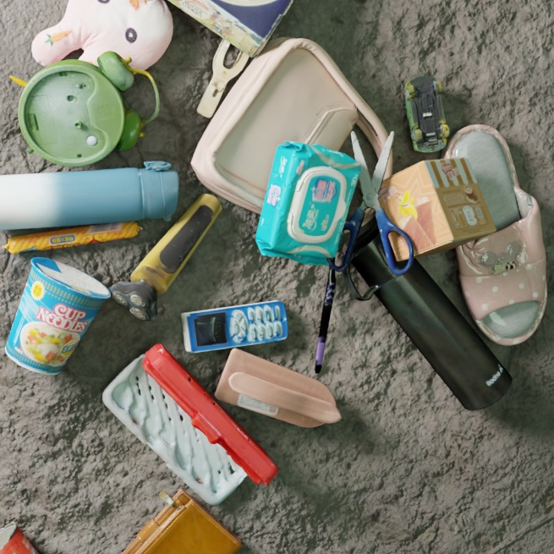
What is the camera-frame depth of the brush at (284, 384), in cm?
91.5
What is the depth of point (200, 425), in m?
0.848
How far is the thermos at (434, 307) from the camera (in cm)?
92.7
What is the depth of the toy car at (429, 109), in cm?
93.1
